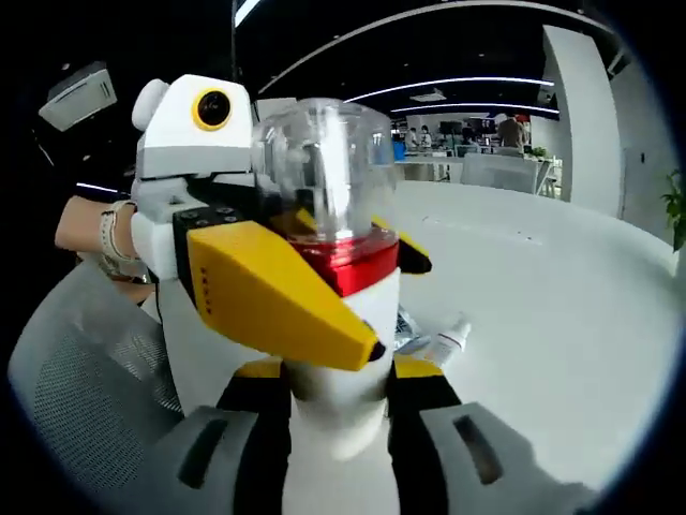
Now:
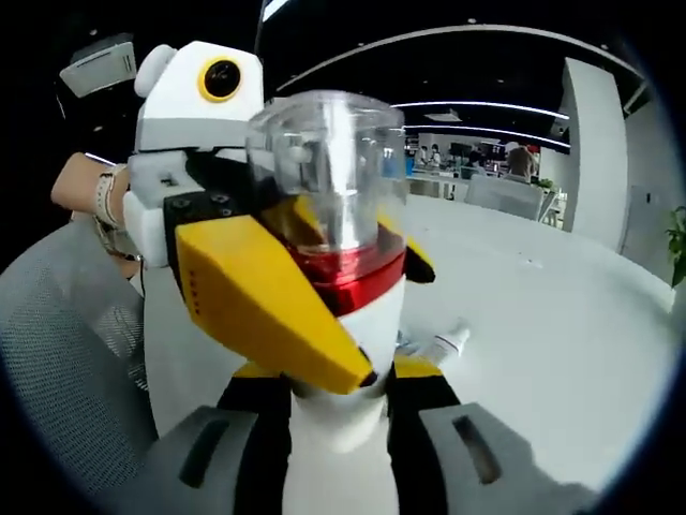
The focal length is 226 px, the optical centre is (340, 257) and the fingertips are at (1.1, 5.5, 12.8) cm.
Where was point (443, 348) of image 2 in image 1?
[446, 345]
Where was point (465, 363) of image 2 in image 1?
[468, 356]
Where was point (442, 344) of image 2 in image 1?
[445, 342]
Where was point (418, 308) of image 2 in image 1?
[417, 304]
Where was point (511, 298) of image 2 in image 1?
[510, 283]
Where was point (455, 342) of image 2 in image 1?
[457, 338]
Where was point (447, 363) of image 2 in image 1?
[450, 361]
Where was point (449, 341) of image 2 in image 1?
[452, 338]
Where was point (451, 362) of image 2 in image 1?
[454, 359]
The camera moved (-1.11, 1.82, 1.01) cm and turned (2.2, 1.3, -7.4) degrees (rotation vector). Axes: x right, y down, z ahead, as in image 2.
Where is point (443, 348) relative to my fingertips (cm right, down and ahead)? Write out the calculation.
Match in image 1: (446, 345)
Lens distortion: too large to triangulate
Depth by eye ≈ 15.4 cm
Right of the camera ≈ 8.1 cm
Down from the camera ≈ 7.1 cm
Offset = (right, down, depth) − fingertips = (8.1, 7.1, 15.4) − (1.1, 5.5, 12.8) = (7.0, 1.6, 2.6) cm
Between the fingers? no
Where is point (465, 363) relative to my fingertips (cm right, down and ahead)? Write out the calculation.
Match in image 1: (468, 356)
Lens distortion: too large to triangulate
Depth by eye ≈ 16.4 cm
Right of the camera ≈ 11.3 cm
Down from the camera ≈ 9.5 cm
Offset = (right, down, depth) − fingertips = (11.3, 9.5, 16.4) − (1.1, 5.5, 12.8) = (10.2, 4.0, 3.6) cm
Between the fingers? no
